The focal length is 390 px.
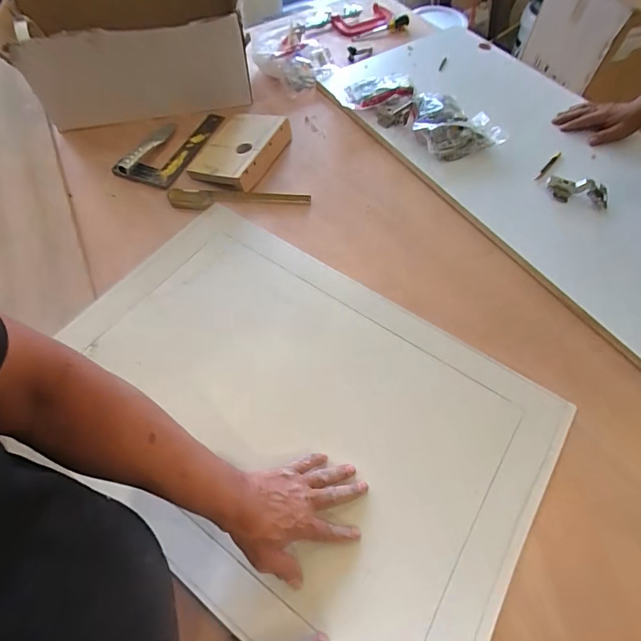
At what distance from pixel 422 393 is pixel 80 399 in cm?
44.6

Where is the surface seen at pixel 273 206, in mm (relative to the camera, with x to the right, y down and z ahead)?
(-94, -228, 783)

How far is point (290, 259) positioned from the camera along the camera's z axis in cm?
71.0

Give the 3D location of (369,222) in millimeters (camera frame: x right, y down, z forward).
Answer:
(91, -182, 728)

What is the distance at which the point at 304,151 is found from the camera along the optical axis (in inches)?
33.36

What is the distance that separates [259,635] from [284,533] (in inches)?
4.57

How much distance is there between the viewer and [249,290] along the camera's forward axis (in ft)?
2.291

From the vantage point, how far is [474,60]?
102.2cm

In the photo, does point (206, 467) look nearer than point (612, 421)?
Yes

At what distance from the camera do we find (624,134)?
2.739ft

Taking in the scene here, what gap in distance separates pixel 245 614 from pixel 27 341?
37.6 centimetres

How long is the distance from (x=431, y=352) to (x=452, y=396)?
0.245ft

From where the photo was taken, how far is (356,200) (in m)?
0.760

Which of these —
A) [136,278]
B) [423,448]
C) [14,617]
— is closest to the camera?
[14,617]

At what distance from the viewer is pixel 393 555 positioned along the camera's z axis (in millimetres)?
488

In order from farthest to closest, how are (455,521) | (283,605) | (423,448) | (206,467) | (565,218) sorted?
(565,218)
(423,448)
(455,521)
(283,605)
(206,467)

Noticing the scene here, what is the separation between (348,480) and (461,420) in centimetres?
18.9

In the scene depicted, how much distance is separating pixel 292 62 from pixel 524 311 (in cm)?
81.3

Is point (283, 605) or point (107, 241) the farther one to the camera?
point (107, 241)

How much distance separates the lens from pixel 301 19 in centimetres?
104.7

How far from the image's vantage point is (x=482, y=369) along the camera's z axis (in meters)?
0.599

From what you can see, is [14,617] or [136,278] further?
[136,278]

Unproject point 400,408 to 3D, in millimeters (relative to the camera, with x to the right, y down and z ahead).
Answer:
(120, 131, 582)
